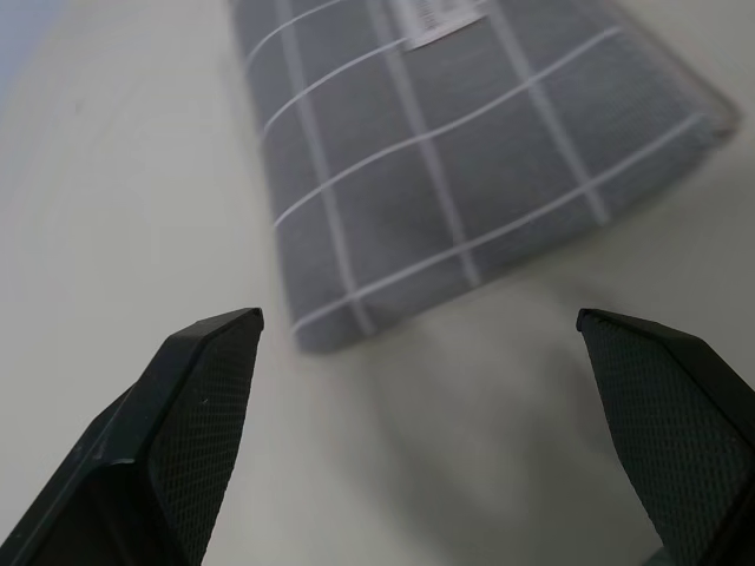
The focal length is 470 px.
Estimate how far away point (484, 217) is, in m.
0.12
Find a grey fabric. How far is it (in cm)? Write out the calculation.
Pixel: (431, 165)
Edge pixels: (269, 178), (698, 95)
Apparent span = √((698 − 269)² + (178 − 95)²) = 437 px
Real span ≈ 13.0 cm
Depth = focal length × real span / apparent span = 470 × 13.0 / 437 = 14.0 cm
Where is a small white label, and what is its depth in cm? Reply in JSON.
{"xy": [428, 20], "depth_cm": 15.3}
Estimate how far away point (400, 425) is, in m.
0.13
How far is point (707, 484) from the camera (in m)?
0.06
